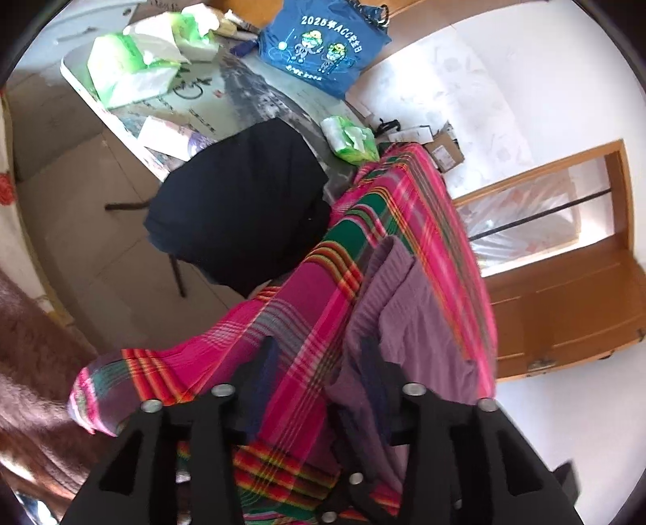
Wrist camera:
The camera sees the spot at [347, 449] at a depth of 117 millimetres.
The range from the camera to the spot at [356, 444] is 117 millimetres.
Looking through the camera, the spot at [213, 99] is about 276 millimetres away.
Of the spot at [273, 213] and the spot at [410, 423], the one sitting further away is the spot at [273, 213].
